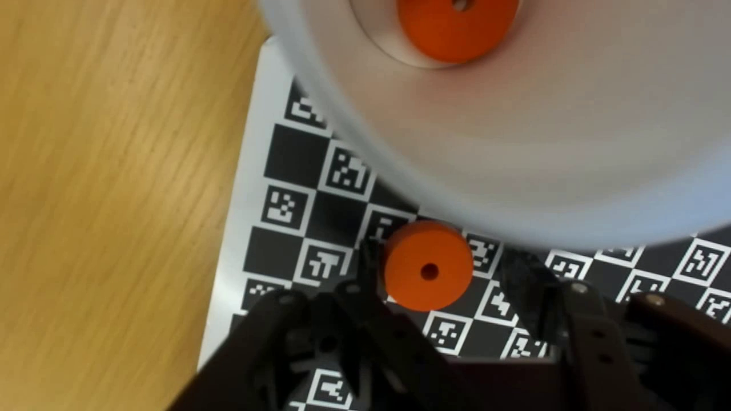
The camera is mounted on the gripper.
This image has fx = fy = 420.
What depth would a depth sensor at the camera report for the white cup seen at (514, 182)? Use mm. Use a full sentence.

The estimated depth of the white cup seen at (514, 182) from the camera is 69 mm.

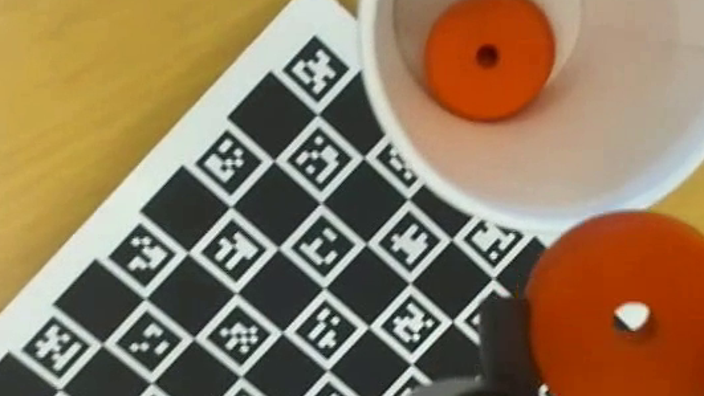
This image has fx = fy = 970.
What depth would a depth sensor at the camera report for the surface at (495, 65)? Use mm. Use a full sentence.

The estimated depth of the surface at (495, 65) from the camera is 288 mm.

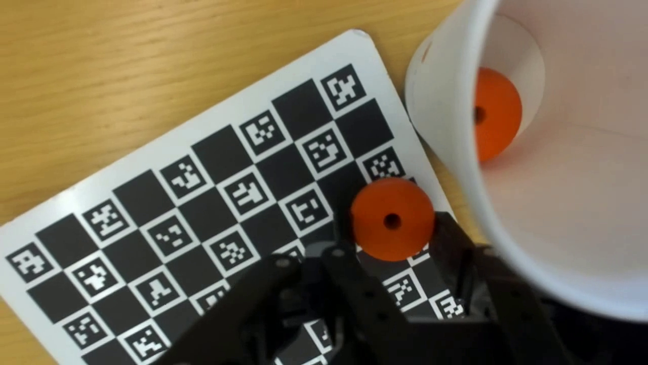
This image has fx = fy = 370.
What depth would a depth sensor at the camera report for the surface at (145, 316)? Use mm. Use a full sentence.

The estimated depth of the surface at (145, 316) from the camera is 176 mm.

